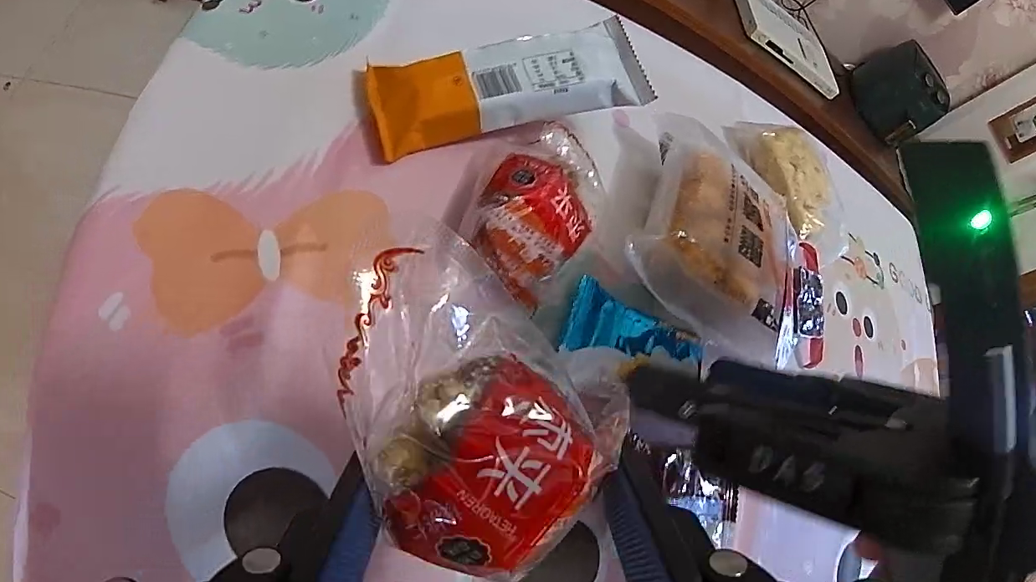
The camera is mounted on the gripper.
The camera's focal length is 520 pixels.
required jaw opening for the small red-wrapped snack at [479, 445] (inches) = 2.4
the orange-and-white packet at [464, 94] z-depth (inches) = 8.1
